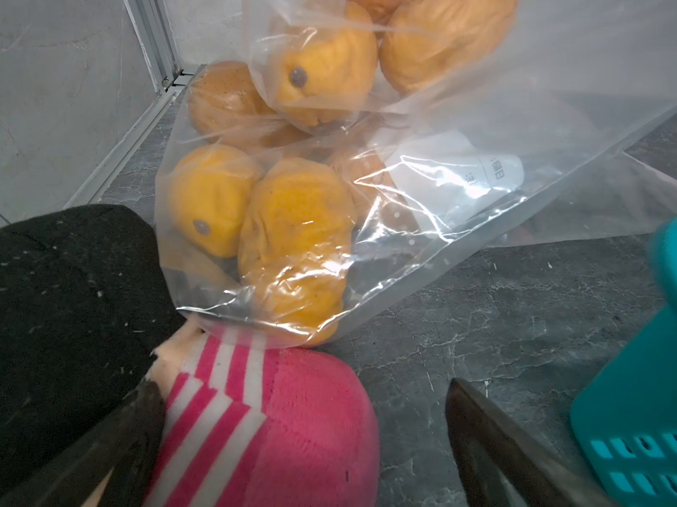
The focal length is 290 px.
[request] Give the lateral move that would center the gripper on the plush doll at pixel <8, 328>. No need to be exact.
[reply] left 7 cm
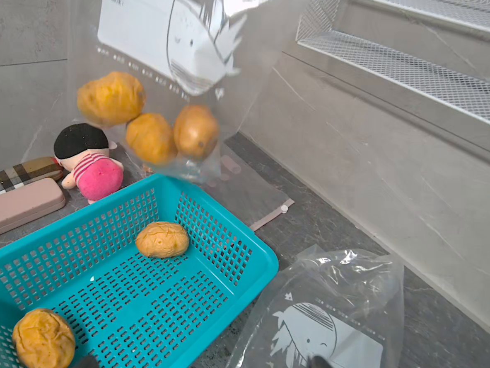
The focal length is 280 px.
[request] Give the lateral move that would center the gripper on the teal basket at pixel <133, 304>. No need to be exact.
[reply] left 12 cm
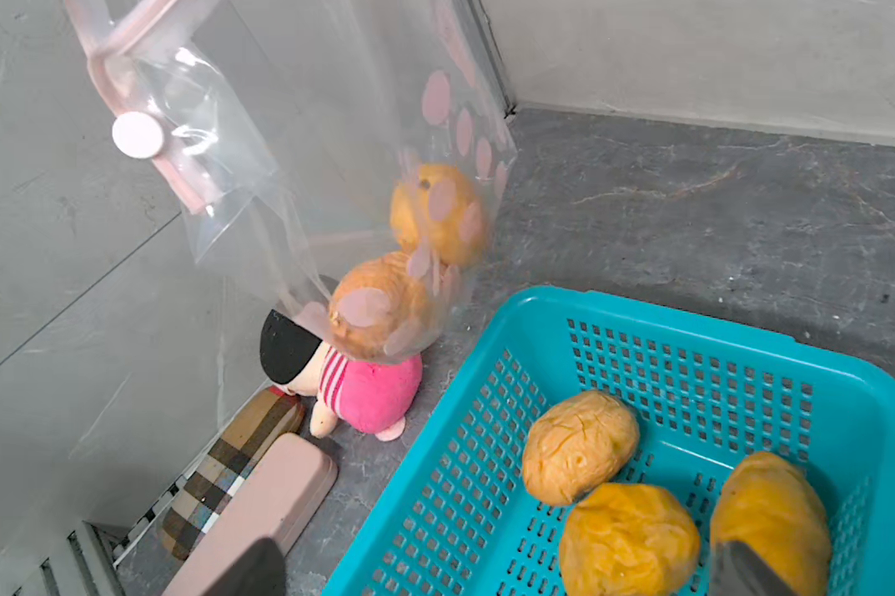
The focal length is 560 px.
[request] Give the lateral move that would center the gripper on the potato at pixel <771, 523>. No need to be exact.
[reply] right 14 cm
